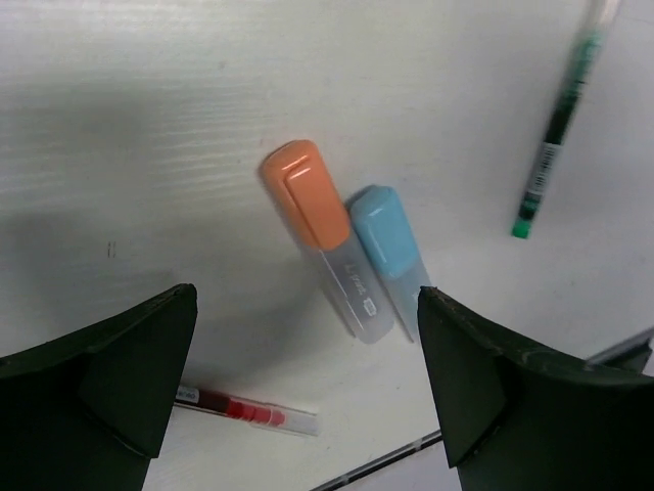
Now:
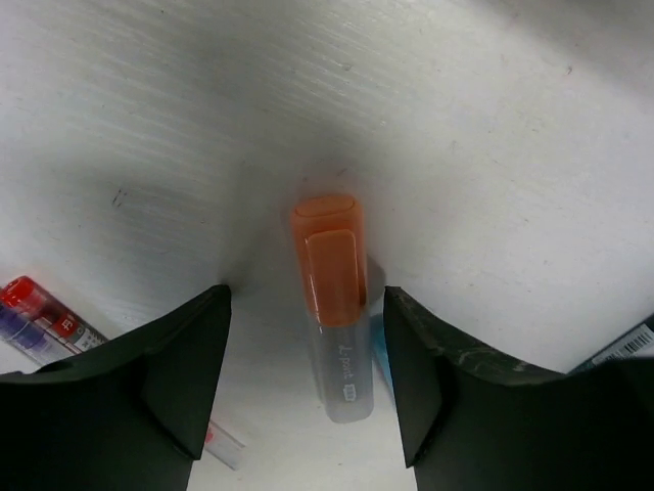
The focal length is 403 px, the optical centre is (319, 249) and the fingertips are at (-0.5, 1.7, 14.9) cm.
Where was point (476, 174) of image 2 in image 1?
[354, 94]
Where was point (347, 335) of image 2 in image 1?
[347, 251]
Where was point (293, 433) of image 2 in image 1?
[346, 377]
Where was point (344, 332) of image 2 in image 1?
[344, 250]
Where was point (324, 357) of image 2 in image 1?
[337, 284]
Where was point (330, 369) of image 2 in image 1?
[346, 292]
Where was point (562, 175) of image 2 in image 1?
[416, 62]
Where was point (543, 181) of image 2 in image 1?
[406, 74]
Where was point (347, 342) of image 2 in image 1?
[350, 258]
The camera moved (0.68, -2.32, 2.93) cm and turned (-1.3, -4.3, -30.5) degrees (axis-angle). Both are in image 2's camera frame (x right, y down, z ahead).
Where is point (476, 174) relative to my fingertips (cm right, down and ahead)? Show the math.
In image 1: (354, 94)
Lens distortion: small
Corrected for the turn = (354, 94) rotated by (1.3, 4.3, 30.5) degrees = (462, 129)
Parallax in y = 129 - 174 = -45 px
Pixels from centre = 129 - 249 = -120 px
Depth = (focal length · move down - pixels from centre · move ahead) / parallax = (403 · (-2.32) - (-120) · 2.93) / (-45) = (-934.96 - (-351.6)) / (-45) = -583.36 / (-45) = 13.0 cm
Right of the camera = (x - centre x) · depth / focal length = (476 - 319) · 13.0 / 403 = 5.1 cm
Down from the camera = (y - centre y) · depth / focal length = (174 - 249) · 13.0 / 403 = -2.4 cm
Offset = (right, down, depth) - fingertips = (5.1, -2.4, 13.0) - (-0.5, 1.7, 14.9) = (5.6, -4.1, -1.9) cm
If I closed now, would that point be between the fingertips? no
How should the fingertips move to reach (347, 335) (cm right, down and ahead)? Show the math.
In image 1: (347, 251)
Lens distortion: small
Corrected for the turn = (347, 251) rotated by (1.3, 4.3, 30.5) degrees = (374, 264)
Parallax in y = 264 - 335 = -71 px
Pixels from centre = 264 - 249 = 15 px
Depth = (focal length · move down - pixels from centre · move ahead) / parallax = (403 · (-2.32) - 15 · 2.93) / (-71) = (-934.96 - 43.95) / (-71) = -978.91 / (-71) = 13.8 cm
Right of the camera = (x - centre x) · depth / focal length = (347 - 319) · 13.8 / 403 = 1.0 cm
Down from the camera = (y - centre y) · depth / focal length = (335 - 249) · 13.8 / 403 = 2.9 cm
Offset = (right, down, depth) - fingertips = (1.0, 2.9, 13.8) - (-0.5, 1.7, 14.9) = (1.5, 1.2, -1.1) cm
If I closed now, would that point be between the fingertips? yes
